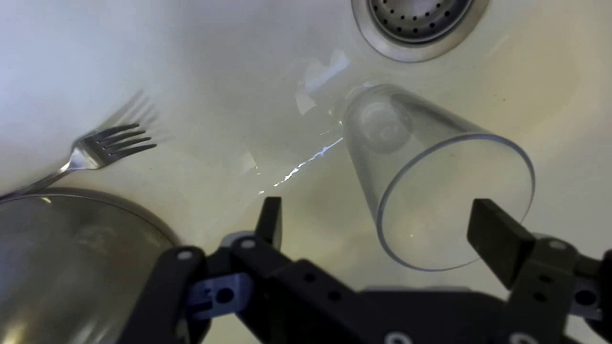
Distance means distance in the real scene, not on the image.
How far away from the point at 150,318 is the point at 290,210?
256mm

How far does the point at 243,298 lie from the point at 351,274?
0.29 meters

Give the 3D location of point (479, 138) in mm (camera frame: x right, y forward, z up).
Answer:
(85, 173, 17)

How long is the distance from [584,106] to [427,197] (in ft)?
0.81

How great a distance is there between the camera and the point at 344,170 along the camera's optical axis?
1.069 feet

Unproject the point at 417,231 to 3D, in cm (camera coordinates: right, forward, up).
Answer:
(6.2, 19.7, -3.3)

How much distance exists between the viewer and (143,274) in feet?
0.90

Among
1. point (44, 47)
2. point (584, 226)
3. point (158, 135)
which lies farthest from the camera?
point (584, 226)

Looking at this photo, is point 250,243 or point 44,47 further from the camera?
point 44,47

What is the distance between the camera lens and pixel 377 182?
20.3 centimetres

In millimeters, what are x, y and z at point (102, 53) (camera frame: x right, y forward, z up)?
(-142, 243, 83)

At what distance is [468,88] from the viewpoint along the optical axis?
1.000ft

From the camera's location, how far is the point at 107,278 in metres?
0.26

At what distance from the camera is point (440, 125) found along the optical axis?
194 mm

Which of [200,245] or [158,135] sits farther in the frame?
[200,245]

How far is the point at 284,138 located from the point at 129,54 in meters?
0.13

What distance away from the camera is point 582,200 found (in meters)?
0.37

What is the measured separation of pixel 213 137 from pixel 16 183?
15.9cm

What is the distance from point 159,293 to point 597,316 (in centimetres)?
13.4

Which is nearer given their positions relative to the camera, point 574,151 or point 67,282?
point 67,282

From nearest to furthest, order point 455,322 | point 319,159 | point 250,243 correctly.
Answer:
point 455,322 → point 250,243 → point 319,159

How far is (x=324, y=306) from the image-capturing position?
0.08 m

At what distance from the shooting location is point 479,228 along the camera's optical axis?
15.2 cm
